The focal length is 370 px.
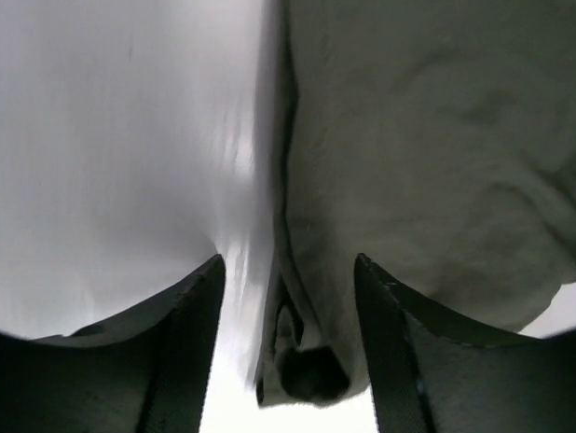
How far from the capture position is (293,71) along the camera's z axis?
0.145 meters

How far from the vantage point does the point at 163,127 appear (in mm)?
130

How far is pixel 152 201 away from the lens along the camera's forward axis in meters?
0.136

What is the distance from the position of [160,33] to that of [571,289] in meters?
0.371

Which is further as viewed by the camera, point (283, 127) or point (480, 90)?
point (480, 90)

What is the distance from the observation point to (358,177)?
0.173 meters

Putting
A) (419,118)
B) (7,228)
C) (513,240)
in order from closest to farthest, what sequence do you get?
(7,228), (419,118), (513,240)

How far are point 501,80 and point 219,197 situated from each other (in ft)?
0.518

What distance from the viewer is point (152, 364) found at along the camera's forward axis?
7.4cm

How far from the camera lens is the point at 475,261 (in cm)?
22.3

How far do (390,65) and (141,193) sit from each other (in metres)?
0.117

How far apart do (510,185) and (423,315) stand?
166 mm

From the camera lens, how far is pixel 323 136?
0.158 m

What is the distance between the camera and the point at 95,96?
0.387ft

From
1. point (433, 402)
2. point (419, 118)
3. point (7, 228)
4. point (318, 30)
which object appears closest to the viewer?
point (433, 402)

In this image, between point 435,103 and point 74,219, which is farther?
point 435,103

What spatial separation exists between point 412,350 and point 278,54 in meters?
0.113

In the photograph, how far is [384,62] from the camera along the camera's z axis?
162mm

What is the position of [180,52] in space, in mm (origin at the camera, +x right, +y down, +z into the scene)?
(-36, -55, 125)

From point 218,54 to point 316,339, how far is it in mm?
129

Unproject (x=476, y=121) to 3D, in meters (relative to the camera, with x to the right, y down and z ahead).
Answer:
(0.097, -0.049, 0.193)

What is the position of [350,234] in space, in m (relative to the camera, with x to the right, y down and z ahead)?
(0.029, 0.009, 0.179)

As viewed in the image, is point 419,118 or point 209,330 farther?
point 419,118
